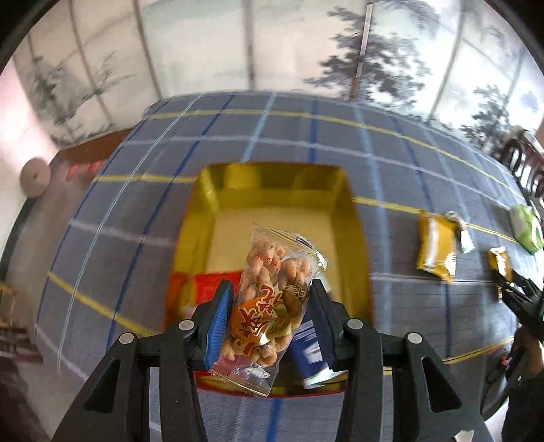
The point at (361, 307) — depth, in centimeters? 17.3 centimeters
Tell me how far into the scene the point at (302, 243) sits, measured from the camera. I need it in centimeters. 11.9 centimeters
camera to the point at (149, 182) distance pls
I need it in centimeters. 29.5 centimeters
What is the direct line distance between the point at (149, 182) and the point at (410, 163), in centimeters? 46.9 centimeters
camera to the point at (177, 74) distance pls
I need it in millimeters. 741 millimeters
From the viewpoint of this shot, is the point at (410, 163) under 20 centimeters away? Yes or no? no
